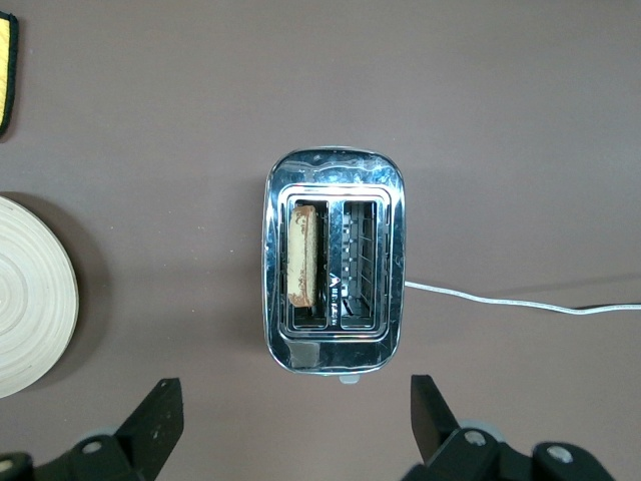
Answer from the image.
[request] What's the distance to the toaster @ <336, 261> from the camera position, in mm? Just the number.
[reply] 415
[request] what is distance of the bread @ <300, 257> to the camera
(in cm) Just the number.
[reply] 37
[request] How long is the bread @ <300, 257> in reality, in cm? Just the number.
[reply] 10
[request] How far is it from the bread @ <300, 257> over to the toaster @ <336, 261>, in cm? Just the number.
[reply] 5
